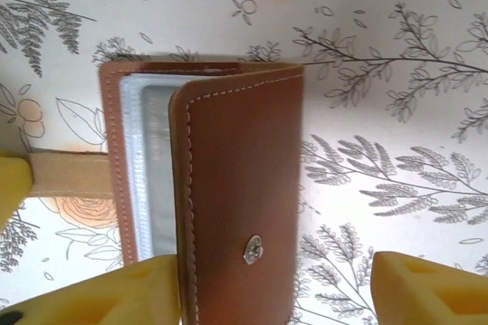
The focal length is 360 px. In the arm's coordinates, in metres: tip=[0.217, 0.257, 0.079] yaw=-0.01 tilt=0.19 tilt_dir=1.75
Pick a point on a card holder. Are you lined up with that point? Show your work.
Card holder: pixel (204, 135)
Spot straight below the gripper: (280, 203)
Offset right in the image ≈ -0.018 m
Offset up in the image ≈ 0.036 m
Image right, in the arm's axes = (cos(yaw), sin(yaw)) = (cos(-0.01), sin(-0.01)) = (1.000, -0.010)
Image up, in the arm's axes = (-sin(yaw), cos(yaw)) = (0.010, 1.000)
Move = offset right × image right + offset up × image up = -0.018 × (1.000, -0.010) + 0.036 × (0.010, 1.000) = (-0.018, 0.036) m
Target = tip + move = (0.217, 0.257) + (-0.018, 0.036) = (0.199, 0.293) m
Length of the move = √((-0.018)² + 0.036²) = 0.040 m
Lined up (within 0.02 m)? 0.040 ≥ 0.02, so no
